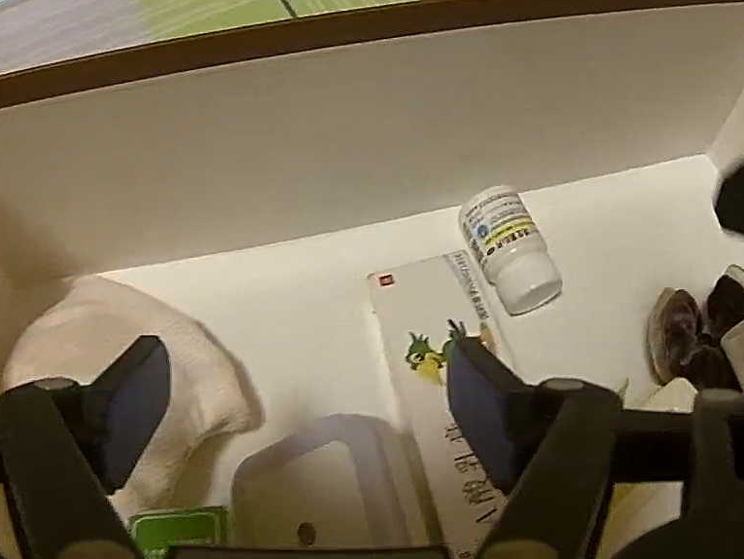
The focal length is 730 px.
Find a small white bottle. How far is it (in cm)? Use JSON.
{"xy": [500, 229], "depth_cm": 28.2}
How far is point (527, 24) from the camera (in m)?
0.23
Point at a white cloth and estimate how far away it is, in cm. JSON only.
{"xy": [99, 317], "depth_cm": 24.6}
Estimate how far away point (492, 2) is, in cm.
22.8
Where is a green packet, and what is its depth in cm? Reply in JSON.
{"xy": [164, 528], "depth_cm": 19.2}
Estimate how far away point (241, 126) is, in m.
0.24
